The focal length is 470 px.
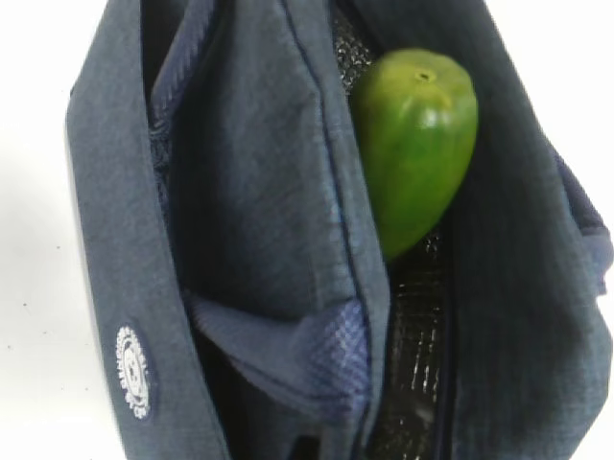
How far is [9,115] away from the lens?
11.28 inches

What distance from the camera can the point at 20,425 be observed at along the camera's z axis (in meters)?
0.241

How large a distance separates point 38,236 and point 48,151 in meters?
0.052

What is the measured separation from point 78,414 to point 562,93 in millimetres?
486

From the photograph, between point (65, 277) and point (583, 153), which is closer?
point (65, 277)

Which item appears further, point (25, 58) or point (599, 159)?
point (599, 159)

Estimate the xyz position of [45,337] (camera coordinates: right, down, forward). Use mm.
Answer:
(-141, 67, 257)

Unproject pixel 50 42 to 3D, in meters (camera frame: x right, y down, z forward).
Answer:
(-0.164, -0.110, 0.305)

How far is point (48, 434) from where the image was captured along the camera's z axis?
244 millimetres

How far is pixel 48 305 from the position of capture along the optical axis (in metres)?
0.263

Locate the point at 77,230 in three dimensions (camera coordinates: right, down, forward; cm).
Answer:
(-13.3, 0.9, 27.5)

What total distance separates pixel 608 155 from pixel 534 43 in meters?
0.133

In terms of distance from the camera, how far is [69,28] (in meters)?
0.310

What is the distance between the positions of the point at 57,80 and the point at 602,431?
0.467m

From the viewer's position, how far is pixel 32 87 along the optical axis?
0.294 meters

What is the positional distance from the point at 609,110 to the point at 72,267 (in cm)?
51.7

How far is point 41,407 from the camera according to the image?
247 mm

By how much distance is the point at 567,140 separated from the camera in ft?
1.481

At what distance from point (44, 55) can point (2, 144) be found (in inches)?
2.54

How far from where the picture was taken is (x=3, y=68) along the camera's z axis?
0.294m

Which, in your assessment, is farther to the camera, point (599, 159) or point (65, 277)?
point (599, 159)
